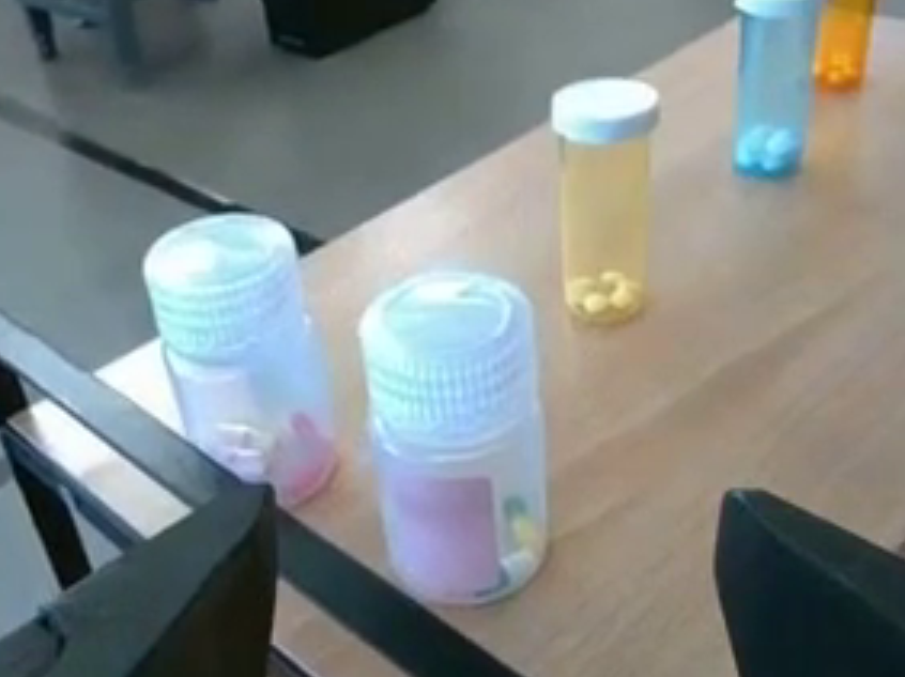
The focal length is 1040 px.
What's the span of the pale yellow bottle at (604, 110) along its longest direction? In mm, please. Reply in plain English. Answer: The longest measurement of the pale yellow bottle at (604, 110) is around 64 millimeters.
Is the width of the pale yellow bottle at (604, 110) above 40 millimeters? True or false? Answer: False
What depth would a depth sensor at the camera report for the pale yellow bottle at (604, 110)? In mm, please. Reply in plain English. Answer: The range from the camera to the pale yellow bottle at (604, 110) is 262 millimeters.
